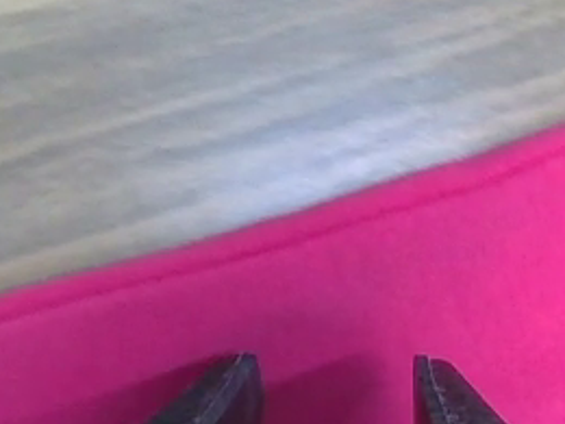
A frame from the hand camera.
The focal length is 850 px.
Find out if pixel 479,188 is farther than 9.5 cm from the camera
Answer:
Yes
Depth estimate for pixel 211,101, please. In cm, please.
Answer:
15.4 cm from the camera.
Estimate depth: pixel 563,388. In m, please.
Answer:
0.169 m.
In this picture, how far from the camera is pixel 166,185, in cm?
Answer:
Depth: 15.1 cm.
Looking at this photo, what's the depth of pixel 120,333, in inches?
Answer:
Looks like 5.7 in.
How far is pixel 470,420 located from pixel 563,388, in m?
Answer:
Close to 0.073 m.
